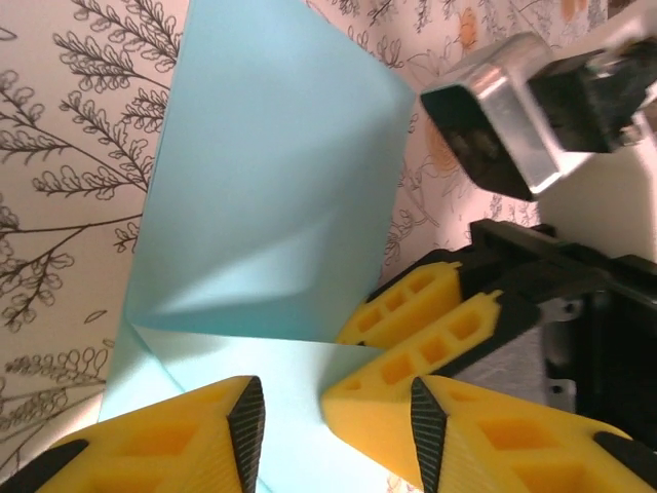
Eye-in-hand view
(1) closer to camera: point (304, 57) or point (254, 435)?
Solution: Point (254, 435).
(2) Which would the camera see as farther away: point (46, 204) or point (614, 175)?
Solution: Point (614, 175).
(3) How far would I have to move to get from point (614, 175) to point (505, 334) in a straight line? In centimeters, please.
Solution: 5.9 cm.
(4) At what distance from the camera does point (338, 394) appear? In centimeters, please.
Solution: 12.4 cm.
